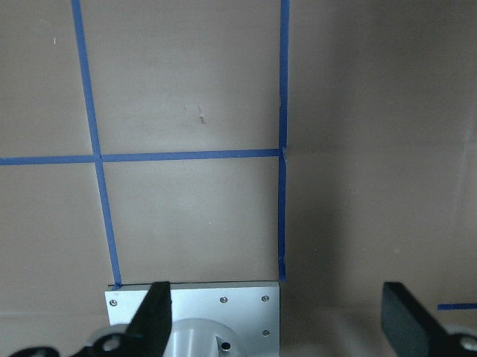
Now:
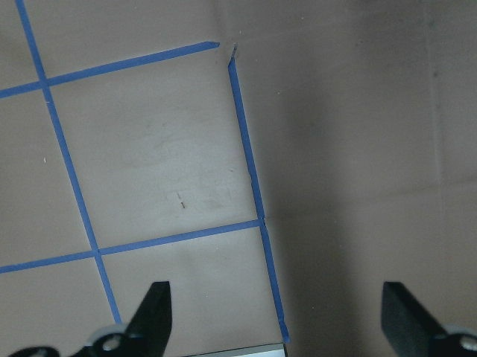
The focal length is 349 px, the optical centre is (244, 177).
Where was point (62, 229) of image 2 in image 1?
[63, 125]
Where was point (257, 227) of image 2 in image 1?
[276, 157]
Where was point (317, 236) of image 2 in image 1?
[336, 176]
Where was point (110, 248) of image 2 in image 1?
[114, 155]
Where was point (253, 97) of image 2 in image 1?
[300, 11]
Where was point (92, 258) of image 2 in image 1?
[92, 164]
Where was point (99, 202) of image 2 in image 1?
[109, 101]
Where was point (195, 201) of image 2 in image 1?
[216, 118]
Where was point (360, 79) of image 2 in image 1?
[416, 13]
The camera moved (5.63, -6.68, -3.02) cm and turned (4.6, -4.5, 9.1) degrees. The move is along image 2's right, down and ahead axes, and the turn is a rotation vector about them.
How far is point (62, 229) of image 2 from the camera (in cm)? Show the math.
In image 1: (63, 125)
Lens distortion: small
Corrected for the turn = (63, 125) rotated by (-4.6, 4.5, -9.1) degrees = (94, 180)
Parallax in y = 180 - 229 = -49 px
Pixels from centre = 180 - 177 = 3 px
Depth = (focal length * move down - pixels from centre * move ahead) / parallax = (349 * (-6.68) - 3 * (-3.02)) / (-49) = (-2331.32 - (-9.06)) / (-49) = -2322.26 / (-49) = 47.4 cm
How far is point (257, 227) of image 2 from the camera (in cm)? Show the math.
In image 1: (276, 157)
Lens distortion: small
Corrected for the turn = (276, 157) rotated by (-4.6, 4.5, -9.1) degrees = (302, 178)
Parallax in y = 178 - 227 = -49 px
Pixels from centre = 178 - 177 = 1 px
Depth = (focal length * move down - pixels from centre * move ahead) / parallax = (349 * (-6.68) - 1 * (-3.02)) / (-49) = (-2331.32 - (-3.02)) / (-49) = -2328.3 / (-49) = 47.5 cm
